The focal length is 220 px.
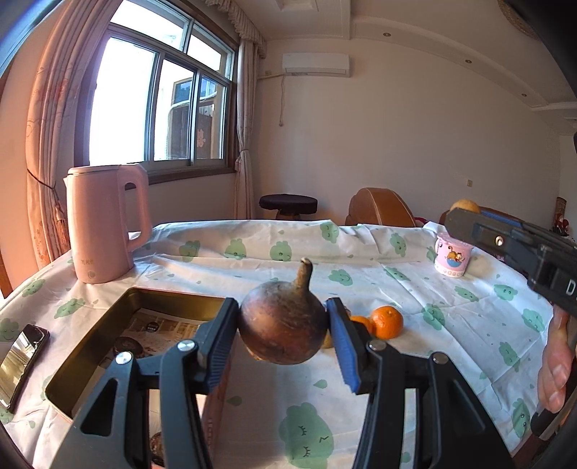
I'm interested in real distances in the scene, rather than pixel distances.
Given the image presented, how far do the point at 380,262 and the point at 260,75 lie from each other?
278.2 cm

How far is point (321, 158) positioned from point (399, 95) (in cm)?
131.1

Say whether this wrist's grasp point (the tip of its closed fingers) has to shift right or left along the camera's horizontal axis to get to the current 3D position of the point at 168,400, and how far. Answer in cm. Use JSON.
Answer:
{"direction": "left", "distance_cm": 3.4}

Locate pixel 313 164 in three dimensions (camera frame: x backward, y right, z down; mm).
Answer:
(-2432, 369, -959)

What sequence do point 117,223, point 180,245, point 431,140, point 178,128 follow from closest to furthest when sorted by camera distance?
point 117,223
point 180,245
point 178,128
point 431,140

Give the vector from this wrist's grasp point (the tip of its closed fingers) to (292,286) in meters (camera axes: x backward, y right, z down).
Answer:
(0.020, 0.005, -0.015)

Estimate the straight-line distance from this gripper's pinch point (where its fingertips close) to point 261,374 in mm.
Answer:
116

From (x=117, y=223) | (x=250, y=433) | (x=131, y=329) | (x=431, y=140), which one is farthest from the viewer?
(x=431, y=140)

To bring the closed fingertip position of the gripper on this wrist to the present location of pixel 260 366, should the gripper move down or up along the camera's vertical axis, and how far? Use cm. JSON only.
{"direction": "down", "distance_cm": 9.0}

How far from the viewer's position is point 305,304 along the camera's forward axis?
0.104 meters

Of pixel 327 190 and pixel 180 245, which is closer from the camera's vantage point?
pixel 180 245

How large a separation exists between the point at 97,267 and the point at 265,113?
103.19 inches

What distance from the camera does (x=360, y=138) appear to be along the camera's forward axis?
2.196m

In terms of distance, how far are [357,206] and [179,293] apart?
5.988 ft

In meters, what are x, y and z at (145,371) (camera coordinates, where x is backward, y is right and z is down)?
(-0.062, -0.052, 0.047)

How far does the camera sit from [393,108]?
196.1 centimetres

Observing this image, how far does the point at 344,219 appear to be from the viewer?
8.418 feet

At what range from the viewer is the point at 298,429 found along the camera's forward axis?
137 mm

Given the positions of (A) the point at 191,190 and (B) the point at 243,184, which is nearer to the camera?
(A) the point at 191,190

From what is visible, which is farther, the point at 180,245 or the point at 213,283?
the point at 180,245

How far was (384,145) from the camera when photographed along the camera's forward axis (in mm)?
2155

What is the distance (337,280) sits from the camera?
0.389 m

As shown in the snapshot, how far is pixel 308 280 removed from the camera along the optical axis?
110 millimetres

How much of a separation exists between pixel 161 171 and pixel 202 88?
1.017m

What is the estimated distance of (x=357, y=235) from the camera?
1.608 feet

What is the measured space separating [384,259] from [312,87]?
2.517 metres

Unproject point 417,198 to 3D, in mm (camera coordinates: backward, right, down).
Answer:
(-2260, 1625, -583)
